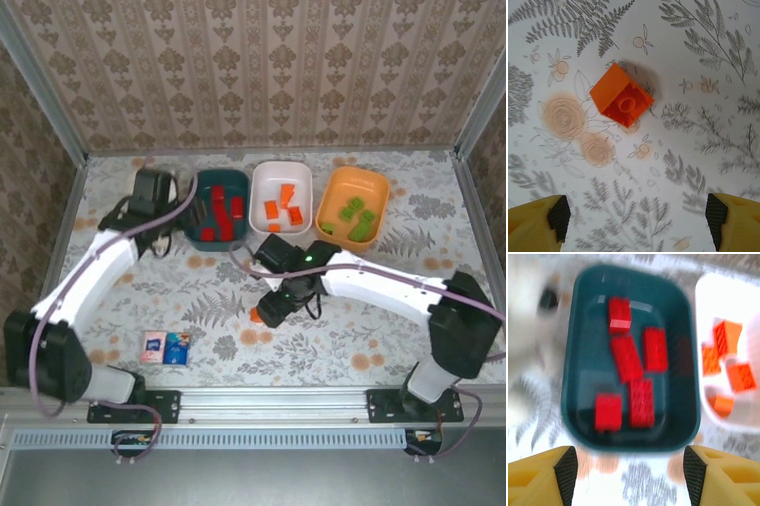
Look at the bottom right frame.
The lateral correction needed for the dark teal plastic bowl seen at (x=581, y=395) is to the left.
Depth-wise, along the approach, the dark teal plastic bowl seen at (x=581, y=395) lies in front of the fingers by 0.17 metres.
